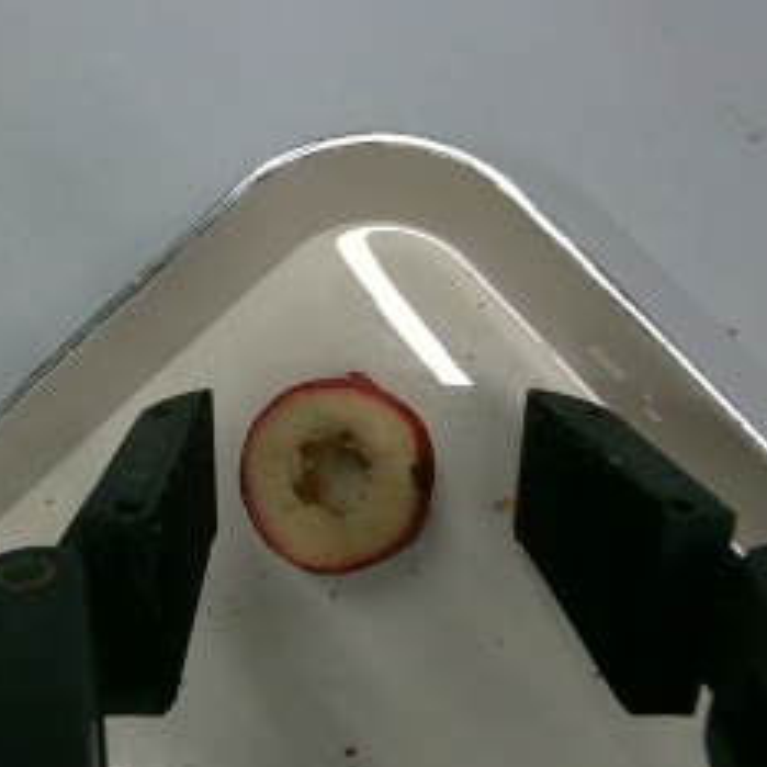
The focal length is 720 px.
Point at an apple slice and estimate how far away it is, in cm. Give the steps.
Pixel: (337, 446)
Edges: (337, 376), (337, 571)
Span in the image = 571 - 376 = 195 px
Physical span ~ 2.8 cm
Depth = focal length * physical span / span in the image = 720 * 2.8 / 195 = 10.3 cm
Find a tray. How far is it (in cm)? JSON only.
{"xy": [396, 676], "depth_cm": 11.7}
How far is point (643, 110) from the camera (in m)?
0.12
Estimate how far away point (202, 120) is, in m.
0.13
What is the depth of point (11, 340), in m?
0.14
